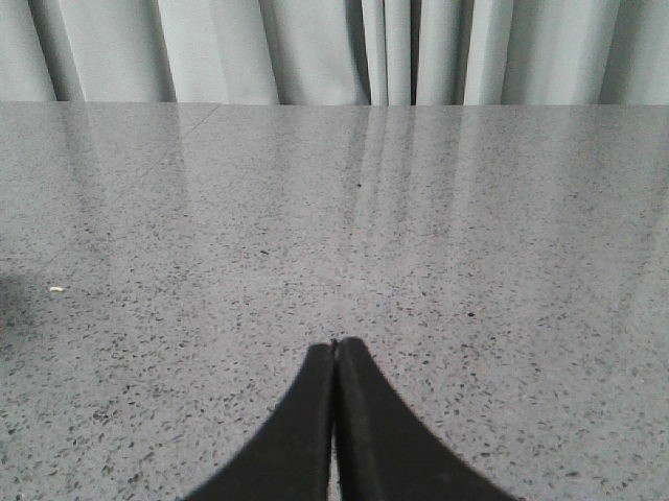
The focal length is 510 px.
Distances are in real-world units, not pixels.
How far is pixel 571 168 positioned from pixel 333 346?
383 millimetres

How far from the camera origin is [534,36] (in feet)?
1.991

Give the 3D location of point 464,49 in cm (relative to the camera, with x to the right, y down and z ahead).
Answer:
(15.2, -23.0, 62.3)

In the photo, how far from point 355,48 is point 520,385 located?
21.02 inches

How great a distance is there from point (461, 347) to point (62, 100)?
0.661m

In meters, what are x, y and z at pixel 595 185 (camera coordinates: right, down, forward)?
(0.199, -0.042, 0.399)

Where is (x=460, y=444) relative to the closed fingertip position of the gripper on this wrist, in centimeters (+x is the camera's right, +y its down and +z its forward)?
(4.4, 4.3, 7.2)

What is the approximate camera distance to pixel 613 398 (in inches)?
8.16

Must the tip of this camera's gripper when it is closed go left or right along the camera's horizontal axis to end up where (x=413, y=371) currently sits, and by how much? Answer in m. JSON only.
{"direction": "right", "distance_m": 0.032}

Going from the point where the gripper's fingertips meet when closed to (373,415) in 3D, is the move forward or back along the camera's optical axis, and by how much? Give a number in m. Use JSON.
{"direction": "back", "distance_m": 0.036}

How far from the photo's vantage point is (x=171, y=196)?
15.29 inches

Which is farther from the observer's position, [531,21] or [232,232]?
[531,21]

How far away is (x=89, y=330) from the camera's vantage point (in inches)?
9.77

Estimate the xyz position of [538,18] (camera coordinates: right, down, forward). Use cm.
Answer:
(23.2, -25.6, 59.7)

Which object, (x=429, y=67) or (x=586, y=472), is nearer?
(x=586, y=472)

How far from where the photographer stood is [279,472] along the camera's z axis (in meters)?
0.067

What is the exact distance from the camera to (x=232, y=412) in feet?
0.664

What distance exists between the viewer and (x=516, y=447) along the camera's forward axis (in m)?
0.187

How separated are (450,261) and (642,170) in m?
0.233

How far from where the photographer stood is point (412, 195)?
38.6 cm

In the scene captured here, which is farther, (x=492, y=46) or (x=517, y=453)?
(x=492, y=46)

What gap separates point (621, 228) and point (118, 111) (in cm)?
54.3

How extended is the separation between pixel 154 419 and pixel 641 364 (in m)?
0.205

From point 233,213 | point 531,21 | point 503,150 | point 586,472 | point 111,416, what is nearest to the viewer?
point 586,472

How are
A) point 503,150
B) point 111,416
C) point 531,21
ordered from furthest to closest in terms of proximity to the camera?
point 531,21, point 503,150, point 111,416

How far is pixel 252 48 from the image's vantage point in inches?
24.56

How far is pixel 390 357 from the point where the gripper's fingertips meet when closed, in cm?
11.6
